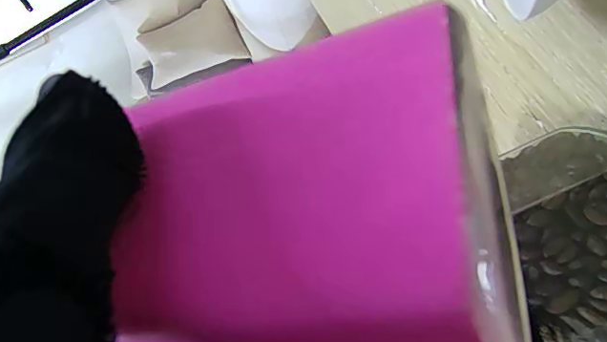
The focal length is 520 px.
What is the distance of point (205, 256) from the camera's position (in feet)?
0.29

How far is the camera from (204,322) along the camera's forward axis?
83mm

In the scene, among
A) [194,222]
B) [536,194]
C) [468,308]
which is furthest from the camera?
[536,194]

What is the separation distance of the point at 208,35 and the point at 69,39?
282 mm

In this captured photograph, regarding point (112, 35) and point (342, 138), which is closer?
point (342, 138)

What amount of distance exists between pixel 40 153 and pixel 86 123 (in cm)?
1.0

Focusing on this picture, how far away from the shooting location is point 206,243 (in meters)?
0.09

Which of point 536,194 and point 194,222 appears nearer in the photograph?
point 194,222

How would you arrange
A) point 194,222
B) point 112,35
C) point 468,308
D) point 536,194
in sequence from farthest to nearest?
point 112,35 → point 536,194 → point 194,222 → point 468,308

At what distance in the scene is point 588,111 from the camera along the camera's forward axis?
9.92 inches

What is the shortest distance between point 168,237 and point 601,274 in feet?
0.52

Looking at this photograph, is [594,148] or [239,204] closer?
[239,204]

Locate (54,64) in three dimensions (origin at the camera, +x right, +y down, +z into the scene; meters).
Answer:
(-0.470, -0.200, 0.965)

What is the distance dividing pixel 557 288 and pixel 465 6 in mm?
203

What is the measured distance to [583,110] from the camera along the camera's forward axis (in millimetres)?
255

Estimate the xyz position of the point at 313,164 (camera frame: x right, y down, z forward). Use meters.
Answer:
(0.001, -0.001, 0.089)

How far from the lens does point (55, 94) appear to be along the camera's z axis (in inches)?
3.50

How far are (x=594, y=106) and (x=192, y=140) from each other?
0.683ft

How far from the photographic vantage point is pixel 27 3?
4.190 ft

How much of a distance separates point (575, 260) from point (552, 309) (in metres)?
0.02

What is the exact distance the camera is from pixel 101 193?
79 millimetres

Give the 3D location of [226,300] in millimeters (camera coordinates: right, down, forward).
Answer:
(-13, 21, 83)

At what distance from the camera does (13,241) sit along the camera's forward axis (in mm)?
63
